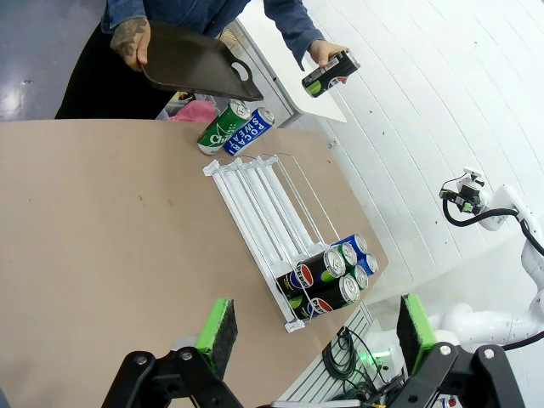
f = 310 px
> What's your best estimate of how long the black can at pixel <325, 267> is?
13.4 cm.
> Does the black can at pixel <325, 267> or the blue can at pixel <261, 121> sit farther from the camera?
The blue can.
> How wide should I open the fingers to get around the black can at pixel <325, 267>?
5.2 cm.
